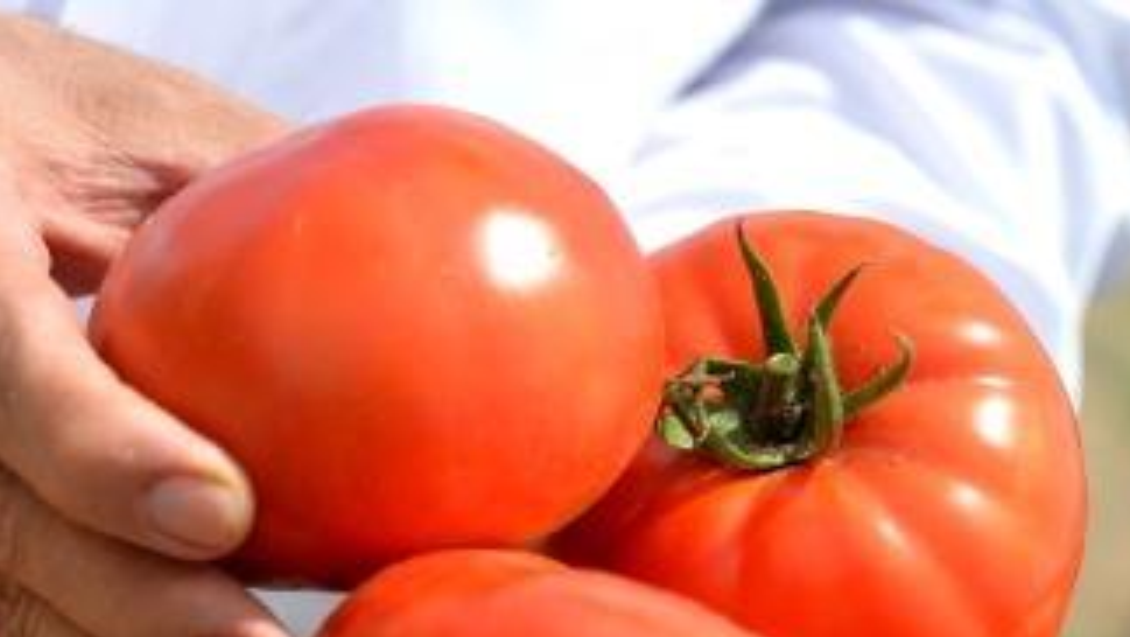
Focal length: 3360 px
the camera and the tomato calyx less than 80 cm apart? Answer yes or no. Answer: Yes.
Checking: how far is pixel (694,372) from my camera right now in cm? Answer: 51.7
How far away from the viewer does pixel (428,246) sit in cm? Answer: 46.8
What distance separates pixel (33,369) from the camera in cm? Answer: 46.2
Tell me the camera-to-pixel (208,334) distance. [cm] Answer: 46.2
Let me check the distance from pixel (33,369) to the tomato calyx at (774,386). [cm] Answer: 11.6
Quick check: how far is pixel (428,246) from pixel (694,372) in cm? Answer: 6.3
